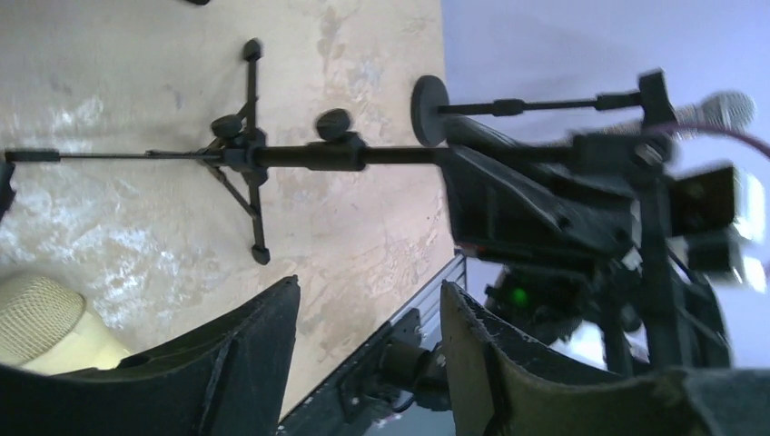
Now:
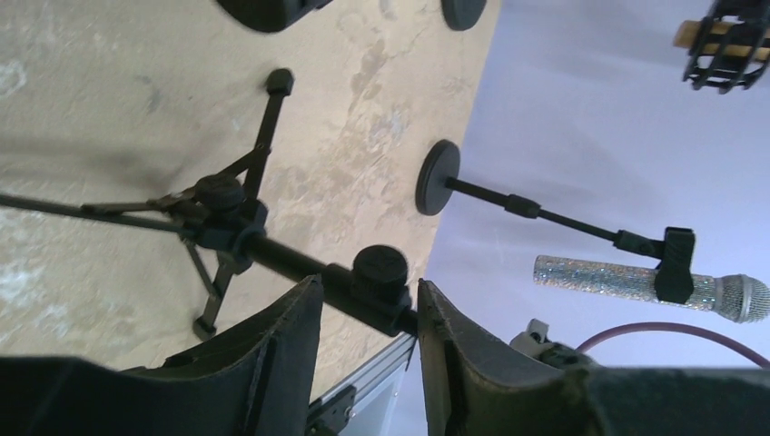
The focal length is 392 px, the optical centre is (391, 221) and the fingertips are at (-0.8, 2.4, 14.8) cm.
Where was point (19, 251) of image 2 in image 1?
[134, 216]
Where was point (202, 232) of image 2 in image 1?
[223, 153]
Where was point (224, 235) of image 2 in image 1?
[238, 152]
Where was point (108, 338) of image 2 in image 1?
[205, 274]
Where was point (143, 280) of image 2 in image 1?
[213, 230]
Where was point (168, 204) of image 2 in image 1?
[202, 152]
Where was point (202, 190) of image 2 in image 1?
[213, 127]
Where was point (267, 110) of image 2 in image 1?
[249, 72]
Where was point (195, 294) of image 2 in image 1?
[244, 225]
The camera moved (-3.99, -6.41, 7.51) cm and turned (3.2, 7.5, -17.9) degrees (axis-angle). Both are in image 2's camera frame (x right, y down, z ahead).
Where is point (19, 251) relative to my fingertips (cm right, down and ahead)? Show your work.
Same point in image 1: (134, 216)
Lens distortion: small
Without the rotation = (134, 216) rotated by (-3.2, -7.5, 17.9) degrees = (68, 143)
Disparity in y = 143 - 251 = -108 px
Pixels from centre = 143 - 221 = -78 px
Depth = (focal length * move down - pixels from centre * move ahead) / disparity = (392 * (-6.41) - (-78) * 7.51) / (-108) = (-2512.72 - (-585.78)) / (-108) = -1926.94 / (-108) = 17.8 cm
Right of the camera: about -17.1 cm
Down from the camera: about 1.4 cm
Offset = (right, down, depth) - fingertips = (-17.1, 1.4, 17.8) - (-0.8, 2.4, 14.8) = (-16.3, -1.0, 3.0) cm
Between the fingers? no
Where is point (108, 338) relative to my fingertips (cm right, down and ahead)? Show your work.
Same point in image 1: (205, 274)
Lens distortion: small
Without the rotation = (205, 274) rotated by (-3.2, -7.5, 17.9) degrees = (125, 228)
Disparity in y = 228 - 338 = -110 px
Pixels from centre = 228 - 221 = 7 px
Depth = (focal length * move down - pixels from centre * move ahead) / disparity = (392 * (-6.41) - 7 * 7.51) / (-110) = (-2512.72 - 52.57) / (-110) = -2565.29 / (-110) = 23.3 cm
Right of the camera: about -17.1 cm
Down from the camera: about 7.1 cm
Offset = (right, down, depth) - fingertips = (-17.1, 7.1, 23.3) - (-0.8, 2.4, 14.8) = (-16.3, 4.7, 8.5) cm
Between the fingers? no
